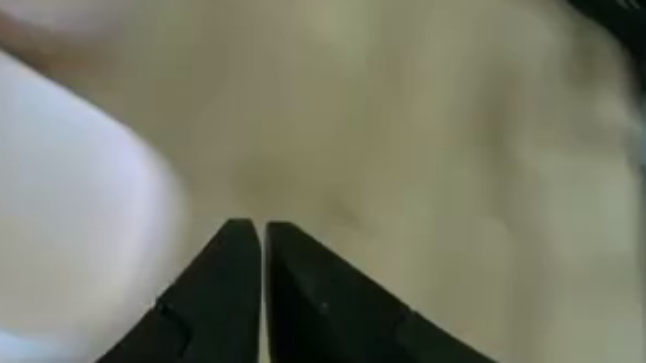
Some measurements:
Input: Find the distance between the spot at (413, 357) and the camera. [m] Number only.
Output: 0.067
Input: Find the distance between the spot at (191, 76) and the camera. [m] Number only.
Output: 0.291
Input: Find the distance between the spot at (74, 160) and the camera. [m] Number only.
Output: 0.236
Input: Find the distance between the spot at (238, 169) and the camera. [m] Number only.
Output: 0.283
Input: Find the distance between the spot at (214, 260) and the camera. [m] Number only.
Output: 0.089
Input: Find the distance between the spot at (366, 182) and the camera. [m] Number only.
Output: 0.325
